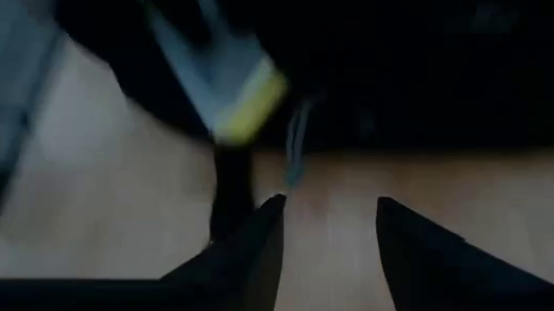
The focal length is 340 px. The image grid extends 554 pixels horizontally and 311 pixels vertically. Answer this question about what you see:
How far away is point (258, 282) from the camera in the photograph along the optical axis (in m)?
0.071

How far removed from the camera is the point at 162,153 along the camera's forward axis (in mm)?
256

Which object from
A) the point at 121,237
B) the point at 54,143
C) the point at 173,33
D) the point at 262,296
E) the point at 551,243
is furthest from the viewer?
the point at 54,143

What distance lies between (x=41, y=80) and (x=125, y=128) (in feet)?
0.492

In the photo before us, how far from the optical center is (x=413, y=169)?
18.7 centimetres

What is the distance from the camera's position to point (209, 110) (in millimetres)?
163

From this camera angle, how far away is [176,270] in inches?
2.50

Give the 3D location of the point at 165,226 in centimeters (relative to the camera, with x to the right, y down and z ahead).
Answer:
(-7.3, 4.7, 22.7)

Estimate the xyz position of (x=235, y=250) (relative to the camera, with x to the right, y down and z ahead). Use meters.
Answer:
(-0.009, 0.020, 0.071)

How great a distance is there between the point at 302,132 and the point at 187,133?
0.098 m

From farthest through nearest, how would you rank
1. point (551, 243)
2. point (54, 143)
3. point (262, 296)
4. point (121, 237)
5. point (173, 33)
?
1. point (54, 143)
2. point (121, 237)
3. point (173, 33)
4. point (551, 243)
5. point (262, 296)

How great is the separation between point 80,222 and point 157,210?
0.217 ft

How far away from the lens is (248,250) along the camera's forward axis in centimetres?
7.1

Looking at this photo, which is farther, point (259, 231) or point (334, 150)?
point (334, 150)

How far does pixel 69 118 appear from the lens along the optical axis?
314 millimetres

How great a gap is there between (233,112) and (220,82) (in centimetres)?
2.1

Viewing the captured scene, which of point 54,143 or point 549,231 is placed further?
point 54,143

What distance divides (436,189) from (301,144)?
8.2cm

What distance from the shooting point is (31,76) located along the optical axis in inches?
14.41

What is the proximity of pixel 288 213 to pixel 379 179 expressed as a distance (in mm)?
57

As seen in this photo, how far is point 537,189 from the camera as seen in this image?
6.32 inches

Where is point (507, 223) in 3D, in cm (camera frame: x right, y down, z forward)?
(11.4, 3.3, 15.9)

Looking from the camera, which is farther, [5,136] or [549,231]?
[5,136]
